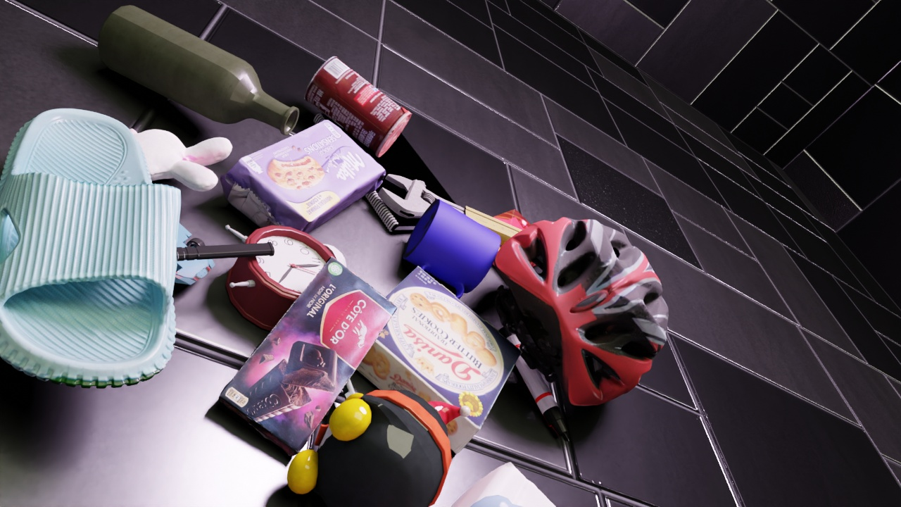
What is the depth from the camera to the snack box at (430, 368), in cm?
63.0
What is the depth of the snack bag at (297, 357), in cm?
51.9
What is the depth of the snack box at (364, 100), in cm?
83.3
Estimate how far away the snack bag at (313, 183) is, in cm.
69.9
